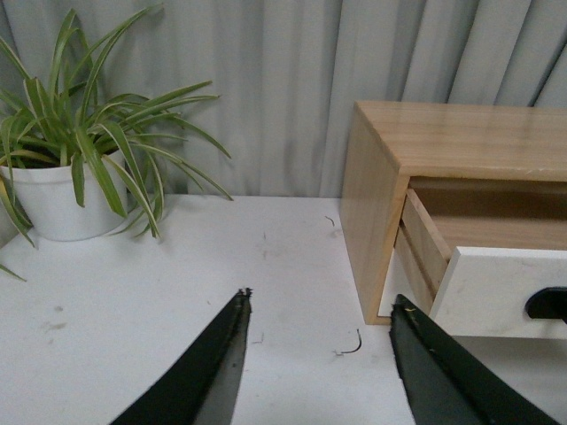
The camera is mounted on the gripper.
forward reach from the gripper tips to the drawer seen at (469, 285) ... 0.105 m
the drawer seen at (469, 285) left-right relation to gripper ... right
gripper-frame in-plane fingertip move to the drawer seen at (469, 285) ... 0.117 m right; 0.089 m down
